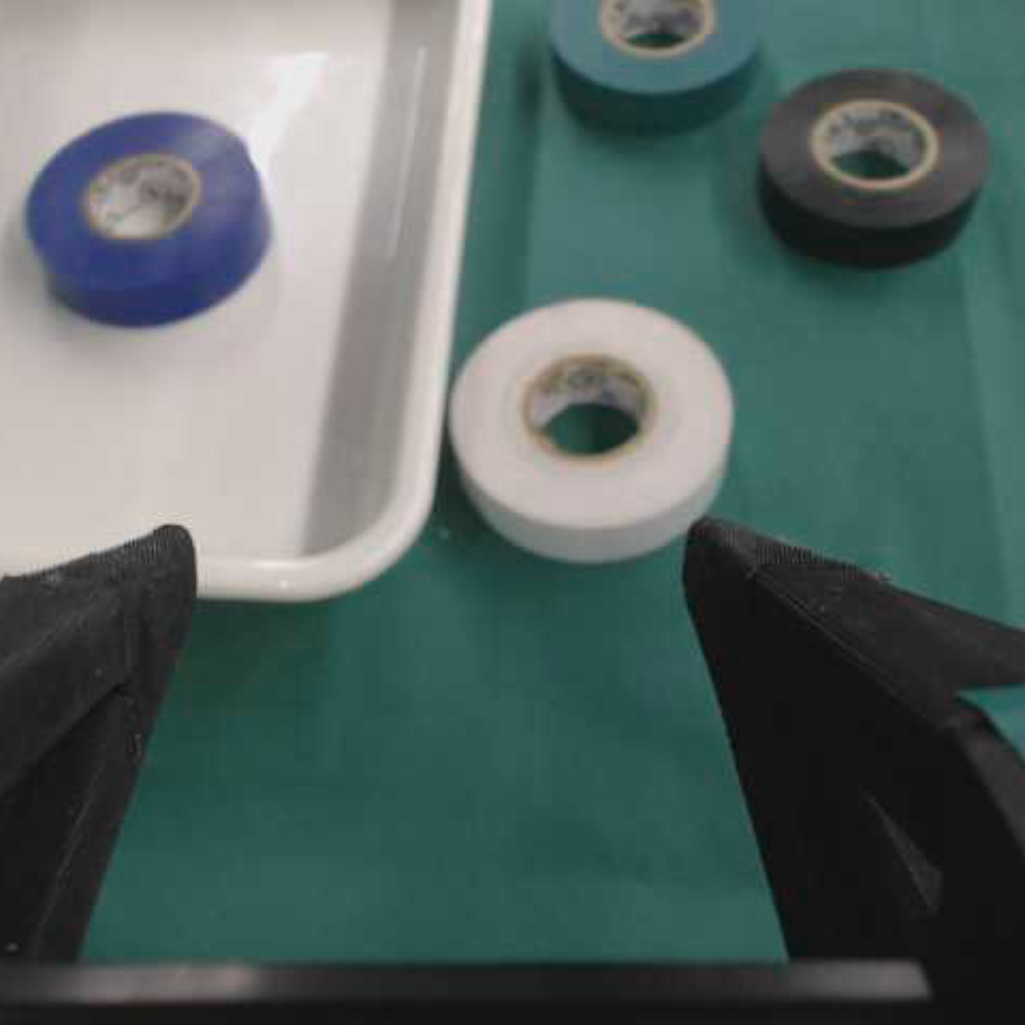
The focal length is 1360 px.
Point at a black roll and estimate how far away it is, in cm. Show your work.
Location: (885, 214)
Endpoints: (761, 168), (987, 168)
Size in pixels = 987 - 761 = 226 px
Real size: about 6.5 cm
Depth = focal length * real size / size in pixels = 1360 * 6.5 / 226 = 39.1 cm
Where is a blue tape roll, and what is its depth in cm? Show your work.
Location: (148, 223)
Endpoints: (43, 263), (256, 174)
Size in pixels = sqrt((256 - 43)^2 + (263 - 174)^2) = 231 px
Real size: about 7.1 cm
Depth = focal length * real size / size in pixels = 1360 * 7.1 / 231 = 41.8 cm
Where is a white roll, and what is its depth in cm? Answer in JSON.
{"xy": [605, 507], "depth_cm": 35.0}
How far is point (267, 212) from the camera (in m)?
0.437
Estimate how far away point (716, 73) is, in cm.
43.4
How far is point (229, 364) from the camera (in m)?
0.413
